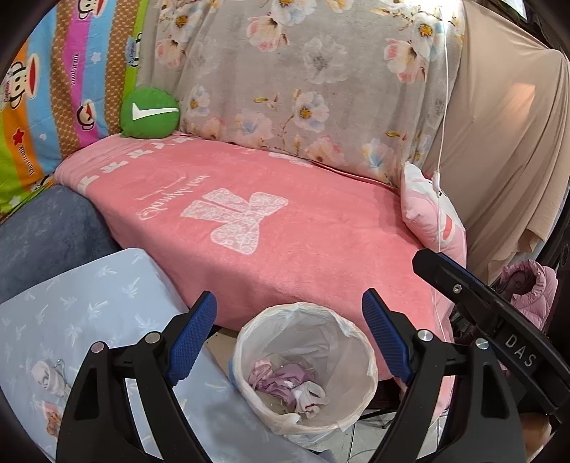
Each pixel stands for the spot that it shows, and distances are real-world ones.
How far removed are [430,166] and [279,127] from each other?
0.681 m

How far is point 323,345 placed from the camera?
0.444 m

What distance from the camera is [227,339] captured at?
0.534 meters

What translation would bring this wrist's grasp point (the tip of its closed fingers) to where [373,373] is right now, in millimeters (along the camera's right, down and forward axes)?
(147, 213, 177)

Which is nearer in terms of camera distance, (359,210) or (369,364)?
(369,364)

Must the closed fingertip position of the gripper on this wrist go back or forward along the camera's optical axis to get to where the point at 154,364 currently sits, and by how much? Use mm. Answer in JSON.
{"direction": "back", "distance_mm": 73}

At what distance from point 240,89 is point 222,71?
0.140 m

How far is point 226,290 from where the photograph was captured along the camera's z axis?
44.8 cm

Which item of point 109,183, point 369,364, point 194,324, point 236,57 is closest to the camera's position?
point 194,324

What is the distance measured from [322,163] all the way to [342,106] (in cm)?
28.2

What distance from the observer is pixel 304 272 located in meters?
0.444

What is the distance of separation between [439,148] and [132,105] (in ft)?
4.806

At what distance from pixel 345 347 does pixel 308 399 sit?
0.544ft

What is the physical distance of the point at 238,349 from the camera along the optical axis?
0.304 meters

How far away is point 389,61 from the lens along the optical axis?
23.26 inches

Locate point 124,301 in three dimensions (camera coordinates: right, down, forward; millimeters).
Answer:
(-319, 132, 317)

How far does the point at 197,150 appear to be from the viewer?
2.760ft

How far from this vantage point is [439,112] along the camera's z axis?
2.001 ft

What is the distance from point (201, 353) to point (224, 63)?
106.9 cm

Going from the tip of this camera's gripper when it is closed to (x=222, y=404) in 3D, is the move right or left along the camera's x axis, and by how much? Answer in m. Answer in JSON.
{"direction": "left", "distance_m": 0.098}

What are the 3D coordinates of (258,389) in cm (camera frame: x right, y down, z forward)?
(-7.3, 36.0, 40.5)

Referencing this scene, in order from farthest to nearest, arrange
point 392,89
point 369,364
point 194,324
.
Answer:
point 392,89 → point 369,364 → point 194,324

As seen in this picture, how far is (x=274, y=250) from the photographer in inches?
18.77

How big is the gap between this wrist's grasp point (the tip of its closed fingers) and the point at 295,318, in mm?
314

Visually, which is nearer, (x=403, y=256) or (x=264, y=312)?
(x=264, y=312)

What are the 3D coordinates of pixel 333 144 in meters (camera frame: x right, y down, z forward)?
(0.185, -0.379, 0.872)

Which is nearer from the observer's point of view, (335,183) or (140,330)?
(140,330)
